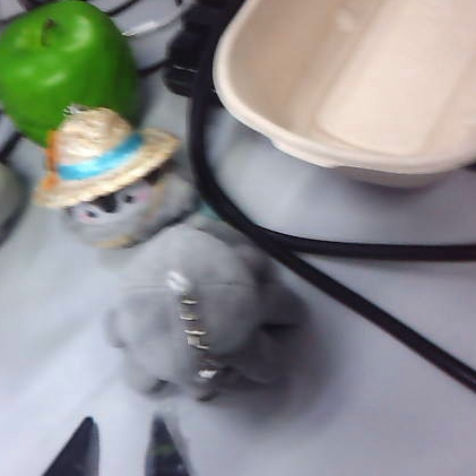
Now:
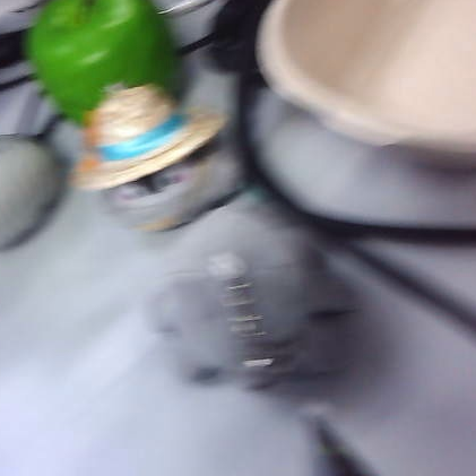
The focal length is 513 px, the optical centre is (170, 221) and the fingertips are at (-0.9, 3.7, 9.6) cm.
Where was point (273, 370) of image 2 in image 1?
[218, 381]
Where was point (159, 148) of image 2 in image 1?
[118, 168]
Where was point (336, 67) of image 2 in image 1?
[283, 91]
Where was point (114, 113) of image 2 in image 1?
[75, 133]
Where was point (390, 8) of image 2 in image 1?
[337, 34]
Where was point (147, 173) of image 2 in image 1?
[105, 192]
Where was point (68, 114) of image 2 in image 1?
[28, 134]
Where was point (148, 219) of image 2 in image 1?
[106, 237]
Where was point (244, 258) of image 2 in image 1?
[195, 275]
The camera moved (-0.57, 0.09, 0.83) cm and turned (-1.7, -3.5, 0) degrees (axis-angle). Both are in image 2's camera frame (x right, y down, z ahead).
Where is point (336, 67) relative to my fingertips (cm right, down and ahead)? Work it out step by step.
Match in image 1: (283, 91)
Lens distortion: small
With the camera's turn undone = (283, 91) rotated by (1.7, 3.5, 0) degrees = (317, 72)
Shift in x = 317 - 336 = -19 px
Pixels from centre = 317 - 170 = 147 px
Depth = (focal length * move right - pixels from centre * move ahead) / shift = (513 * (-0.57) - 147 * 0.83) / (-19) = (-292.41 - 122.01) / (-19) = -414.42 / (-19) = 21.8 cm
Right of the camera = (x - centre x) * depth / focal length = (336 - 170) * 21.8 / 513 = 7.1 cm
Down from the camera = (y - centre y) * depth / focal length = (67 - 221) * 21.8 / 513 = -6.5 cm
From the fingertips = (right, down, depth) - fingertips = (7.1, -6.5, 21.8) - (-0.9, 3.7, 9.6) = (8.0, -10.2, 12.2) cm
If I closed now, would that point be between the fingertips? no
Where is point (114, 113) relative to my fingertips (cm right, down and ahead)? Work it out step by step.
Match in image 1: (75, 133)
Lens distortion: small
With the camera's turn undone = (75, 133) rotated by (1.7, 3.5, 0) degrees = (107, 118)
Shift in x = 107 - 114 = -7 px, too small to triangulate
Depth by eye ≈ 22.1 cm
Right of the camera = (x - centre x) * depth / focal length = (114 - 170) * 22.1 / 513 = -2.4 cm
Down from the camera = (y - centre y) * depth / focal length = (113 - 221) * 22.1 / 513 = -4.7 cm
From the fingertips = (right, down, depth) - fingertips = (-2.4, -4.7, 22.1) - (-0.9, 3.7, 9.6) = (-1.5, -8.4, 12.5) cm
If I closed now, would that point be between the fingertips? no
